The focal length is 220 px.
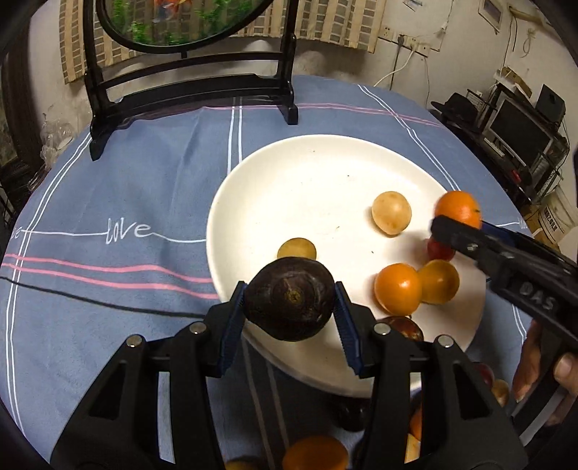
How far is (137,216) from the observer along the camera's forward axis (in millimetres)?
171

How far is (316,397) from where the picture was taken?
112mm

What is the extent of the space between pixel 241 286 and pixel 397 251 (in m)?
0.147

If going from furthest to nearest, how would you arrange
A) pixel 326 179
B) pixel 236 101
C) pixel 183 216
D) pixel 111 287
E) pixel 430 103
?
pixel 430 103 → pixel 236 101 → pixel 326 179 → pixel 183 216 → pixel 111 287

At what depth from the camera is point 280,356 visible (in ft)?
0.350

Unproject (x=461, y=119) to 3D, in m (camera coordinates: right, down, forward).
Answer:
(0.889, -0.565, 0.777)

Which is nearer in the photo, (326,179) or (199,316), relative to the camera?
(199,316)

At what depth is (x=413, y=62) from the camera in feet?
2.552

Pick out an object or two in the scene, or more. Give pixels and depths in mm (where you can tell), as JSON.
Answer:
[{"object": "dark brown round fruit", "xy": [289, 302], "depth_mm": 99}, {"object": "thin black cable", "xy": [90, 298]}, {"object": "pale tan fruit", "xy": [392, 212], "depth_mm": 178}, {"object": "white plate", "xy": [311, 174], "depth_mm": 230}, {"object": "small yellow fruit", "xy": [297, 248], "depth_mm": 150}, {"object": "blue tablecloth", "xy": [126, 203], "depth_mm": 181}]

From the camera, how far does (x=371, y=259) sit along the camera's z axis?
7.09 inches

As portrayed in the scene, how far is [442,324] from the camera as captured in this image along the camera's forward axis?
0.139 m

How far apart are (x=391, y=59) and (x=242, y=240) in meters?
1.179

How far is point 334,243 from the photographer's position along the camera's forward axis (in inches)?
7.30

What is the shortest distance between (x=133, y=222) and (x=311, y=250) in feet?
0.511

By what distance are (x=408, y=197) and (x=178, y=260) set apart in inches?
9.59

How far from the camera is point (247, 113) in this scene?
337 millimetres

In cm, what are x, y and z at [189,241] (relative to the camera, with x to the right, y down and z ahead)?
(-8.6, 1.1, 17.8)

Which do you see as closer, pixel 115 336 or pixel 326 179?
pixel 115 336
